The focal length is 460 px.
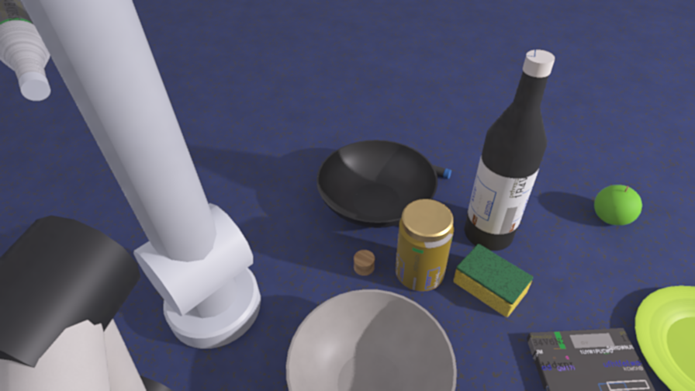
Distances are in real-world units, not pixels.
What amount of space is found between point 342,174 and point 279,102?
29.3 cm

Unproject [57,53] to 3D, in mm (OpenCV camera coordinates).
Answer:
(-219, -107, 351)

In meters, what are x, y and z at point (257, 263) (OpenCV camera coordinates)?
(-0.135, 0.102, 0.697)

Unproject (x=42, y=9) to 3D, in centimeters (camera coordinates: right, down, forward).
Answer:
(-21.4, -13.0, 32.5)

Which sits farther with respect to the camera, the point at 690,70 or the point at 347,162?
the point at 690,70

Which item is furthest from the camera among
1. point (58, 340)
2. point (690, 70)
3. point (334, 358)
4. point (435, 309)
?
point (690, 70)

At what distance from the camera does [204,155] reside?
2.886 feet

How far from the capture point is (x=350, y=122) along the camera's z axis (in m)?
0.941

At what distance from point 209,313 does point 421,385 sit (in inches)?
10.92

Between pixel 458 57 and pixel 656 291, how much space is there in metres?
0.692

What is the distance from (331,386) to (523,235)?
1.235ft

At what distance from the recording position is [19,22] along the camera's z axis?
60.3 centimetres

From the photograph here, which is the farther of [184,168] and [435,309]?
[435,309]

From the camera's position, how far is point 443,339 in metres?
0.541

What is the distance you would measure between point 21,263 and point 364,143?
0.632 metres

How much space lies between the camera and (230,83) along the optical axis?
3.476 ft

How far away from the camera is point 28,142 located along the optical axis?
0.922m

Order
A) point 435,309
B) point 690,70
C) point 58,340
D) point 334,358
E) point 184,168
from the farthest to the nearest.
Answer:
point 690,70, point 435,309, point 334,358, point 184,168, point 58,340

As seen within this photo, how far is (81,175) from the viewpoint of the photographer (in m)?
0.848

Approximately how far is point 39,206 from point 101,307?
27.21 inches

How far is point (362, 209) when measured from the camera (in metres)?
0.766

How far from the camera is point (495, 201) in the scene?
63.3 centimetres
